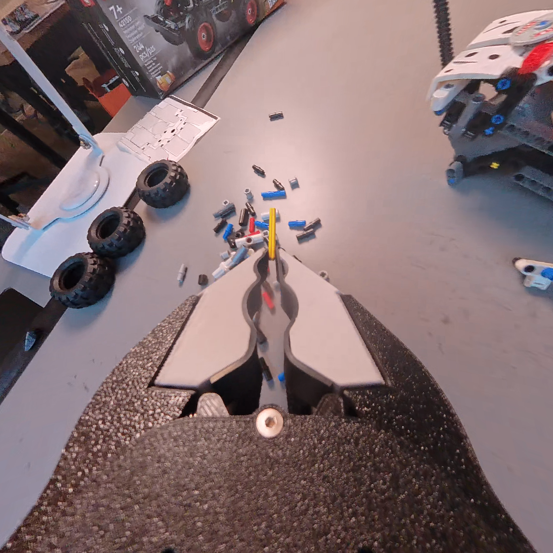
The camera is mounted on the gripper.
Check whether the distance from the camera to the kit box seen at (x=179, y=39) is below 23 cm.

No.

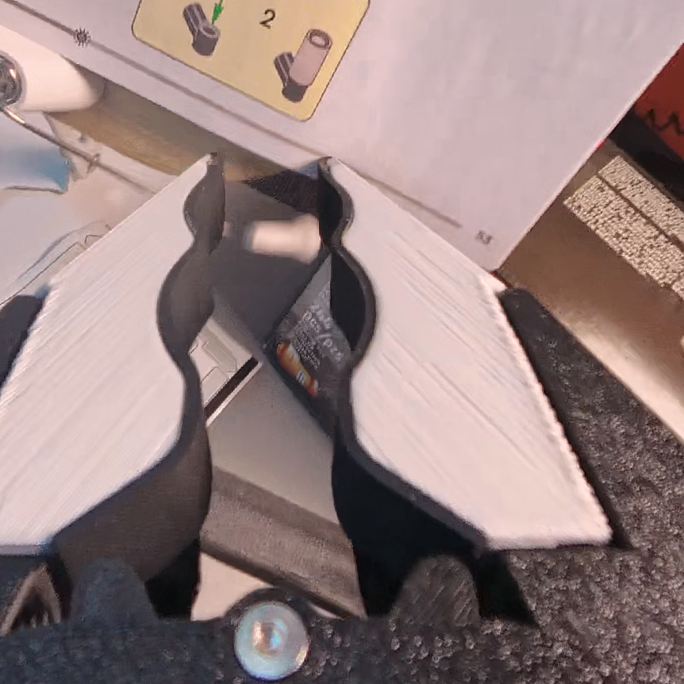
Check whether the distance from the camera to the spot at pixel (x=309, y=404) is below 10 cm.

No.

